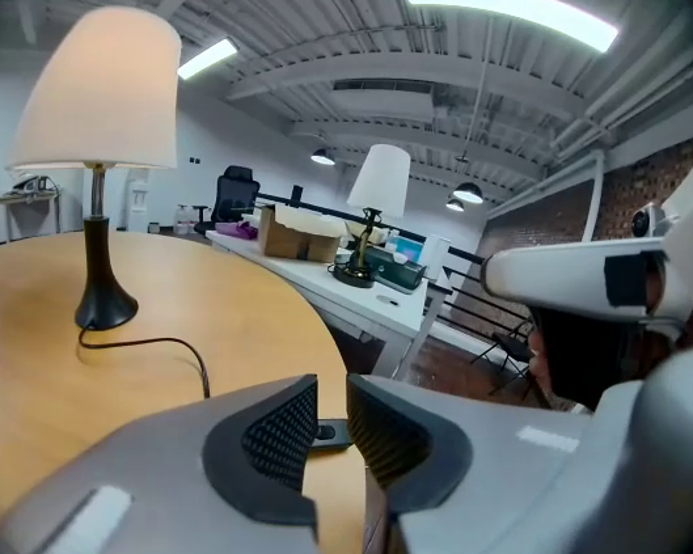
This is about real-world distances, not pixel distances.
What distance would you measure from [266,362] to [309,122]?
17.506 feet

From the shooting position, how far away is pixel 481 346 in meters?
1.869

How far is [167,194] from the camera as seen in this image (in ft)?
8.190

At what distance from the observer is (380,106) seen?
7.616 feet

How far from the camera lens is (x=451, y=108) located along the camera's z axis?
6.500 feet

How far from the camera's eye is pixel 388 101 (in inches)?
83.96

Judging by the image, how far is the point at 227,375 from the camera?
0.181 m

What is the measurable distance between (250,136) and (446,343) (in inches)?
199.63

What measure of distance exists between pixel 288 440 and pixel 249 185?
252.4cm

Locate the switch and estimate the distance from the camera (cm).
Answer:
(330, 434), 14.4 cm

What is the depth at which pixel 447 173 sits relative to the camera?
169.69 inches

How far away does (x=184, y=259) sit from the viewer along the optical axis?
40.9cm

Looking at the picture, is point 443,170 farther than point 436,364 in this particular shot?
Yes

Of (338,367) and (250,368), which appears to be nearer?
(250,368)

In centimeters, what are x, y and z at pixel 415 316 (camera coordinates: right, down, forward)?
(16.7, 9.4, 45.8)

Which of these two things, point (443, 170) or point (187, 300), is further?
point (443, 170)

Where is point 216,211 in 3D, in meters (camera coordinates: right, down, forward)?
(-1.487, -0.764, 1.952)

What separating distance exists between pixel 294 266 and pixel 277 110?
5097 mm
